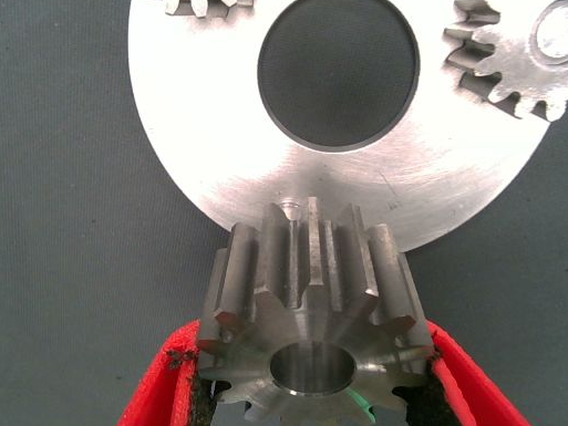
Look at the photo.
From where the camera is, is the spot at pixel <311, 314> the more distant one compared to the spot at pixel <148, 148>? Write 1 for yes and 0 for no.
0
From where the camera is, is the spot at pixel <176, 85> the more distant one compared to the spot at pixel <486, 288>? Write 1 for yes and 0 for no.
0
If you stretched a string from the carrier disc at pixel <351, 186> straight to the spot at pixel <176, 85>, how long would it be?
Approximately 6.9 cm.
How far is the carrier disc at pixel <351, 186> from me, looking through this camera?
15.3 cm from the camera.
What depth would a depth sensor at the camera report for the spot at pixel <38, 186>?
16.9 cm or so.
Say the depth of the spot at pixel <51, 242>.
Maybe 17.9 cm.
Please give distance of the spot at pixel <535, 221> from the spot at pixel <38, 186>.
About 19.3 cm apart.
